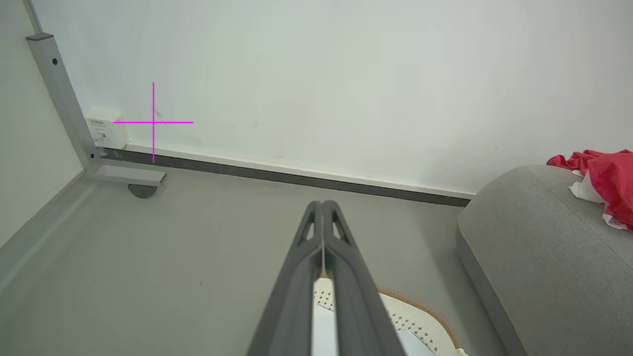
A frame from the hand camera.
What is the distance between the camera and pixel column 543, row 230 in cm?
44.5 cm.
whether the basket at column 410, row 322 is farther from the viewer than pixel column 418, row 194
No.
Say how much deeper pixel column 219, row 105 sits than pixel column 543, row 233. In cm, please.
21.4 cm.
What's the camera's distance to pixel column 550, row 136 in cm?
73.5 cm.
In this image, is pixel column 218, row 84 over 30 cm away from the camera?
Yes.
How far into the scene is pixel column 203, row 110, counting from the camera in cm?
66.5 cm.
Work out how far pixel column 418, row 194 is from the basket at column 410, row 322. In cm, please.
53.4 cm.
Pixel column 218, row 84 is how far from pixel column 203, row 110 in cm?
9.0 cm.
